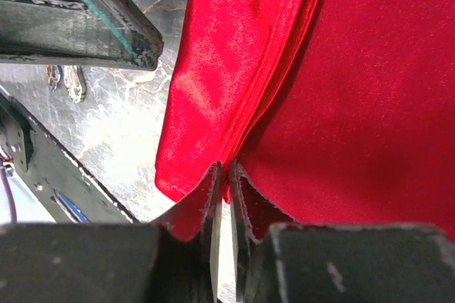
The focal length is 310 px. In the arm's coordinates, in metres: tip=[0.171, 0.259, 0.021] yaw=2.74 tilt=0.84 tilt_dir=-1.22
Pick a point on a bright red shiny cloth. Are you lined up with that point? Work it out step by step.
Bright red shiny cloth: pixel (387, 141)
Spot straight below the gripper: (245, 158)
Offset right in the image ≈ 0.067 m
Offset up in the image ≈ 0.025 m
Image right, in the arm's axes = (cos(yaw), sin(yaw)) = (cos(2.74), sin(2.74)) = (-0.920, 0.391)
Image up, in the arm's axes = (-sin(yaw), cos(yaw)) = (-0.391, -0.920)
Move = offset right * image right + offset up * image up = 0.067 * (-0.920, 0.391) + 0.025 * (-0.391, -0.920) = (-0.071, 0.003) m
New position = tip + move = (0.171, 0.259) + (-0.071, 0.003) = (0.100, 0.262) m
Length of the move = sqrt((-0.071)^2 + 0.003^2) = 0.071 m
Lined up (within 0.02 m)? 0.071 >= 0.02, so no
